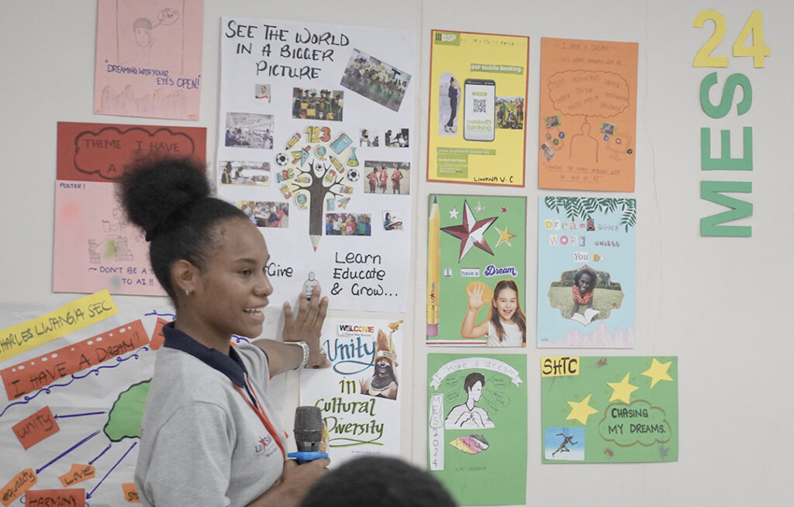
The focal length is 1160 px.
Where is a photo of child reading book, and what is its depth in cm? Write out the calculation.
Position in the image: (585, 295)
Edge pixels: (548, 294), (623, 296)
Span in pixels = √((623 − 548)² + (296 − 294)²) = 75 px
True span ≈ 20.2 cm
Distance = focal length × true span ÷ span in pixels = 1160 × 20.2 ÷ 75 = 312.4 cm
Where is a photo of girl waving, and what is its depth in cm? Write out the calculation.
Position in the image: (498, 315)
Edge pixels: (471, 284), (519, 346)
Span in pixels = √((519 − 471)² + (346 − 284)²) = 78 px
True span ≈ 20.9 cm
Distance = focal length × true span ÷ span in pixels = 1160 × 20.9 ÷ 78 = 310.8 cm
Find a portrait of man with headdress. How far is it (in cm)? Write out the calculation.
Position in the image: (384, 367)
Edge pixels: (378, 396), (391, 324)
Span in pixels = √((391 − 378)² + (396 − 324)²) = 73 px
True span ≈ 19.3 cm
Distance = focal length × true span ÷ span in pixels = 1160 × 19.3 ÷ 73 = 306.7 cm
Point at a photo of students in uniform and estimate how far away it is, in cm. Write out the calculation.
Position in the image: (375, 80)
Edge pixels: (347, 64), (404, 95)
Span in pixels = √((404 − 347)² + (95 − 64)²) = 65 px
True span ≈ 17.1 cm
Distance = focal length × true span ÷ span in pixels = 1160 × 17.1 ÷ 65 = 305.2 cm
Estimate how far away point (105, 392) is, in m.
2.951
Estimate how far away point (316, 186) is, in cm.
304.2
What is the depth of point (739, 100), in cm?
320.7
